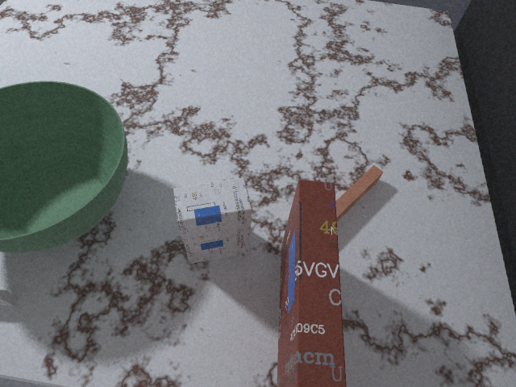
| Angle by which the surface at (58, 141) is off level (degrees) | 56 |
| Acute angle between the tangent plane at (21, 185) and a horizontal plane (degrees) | 49 |
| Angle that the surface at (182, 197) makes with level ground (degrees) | 0 |
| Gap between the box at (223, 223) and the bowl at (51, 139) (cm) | 5.2 |
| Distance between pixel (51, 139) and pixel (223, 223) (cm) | 23.6 |
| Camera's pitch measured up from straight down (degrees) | 32 |
